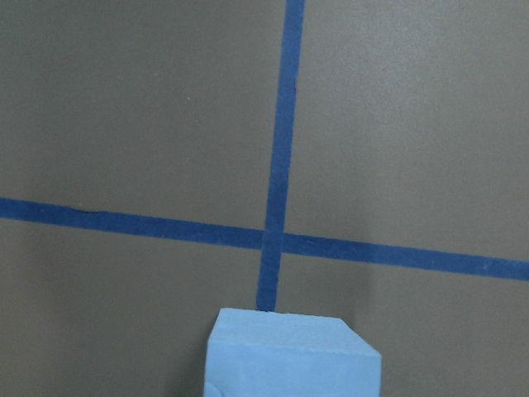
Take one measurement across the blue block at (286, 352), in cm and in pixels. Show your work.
Real size ≈ 5.8 cm
Edges: (207, 352), (378, 352)
Size in the image = 378 − 207 = 171 px
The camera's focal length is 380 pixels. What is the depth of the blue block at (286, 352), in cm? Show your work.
Distance from the camera = focal length × real size / size in the image = 380 × 5.8 / 171 = 12.9 cm
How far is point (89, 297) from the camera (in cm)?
18.6
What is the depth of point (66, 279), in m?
0.186
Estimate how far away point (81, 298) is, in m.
0.186
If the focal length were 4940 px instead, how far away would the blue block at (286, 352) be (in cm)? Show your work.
Distance from the camera = focal length × real size / size in the image = 4940 × 5.8 / 171 = 167.6 cm
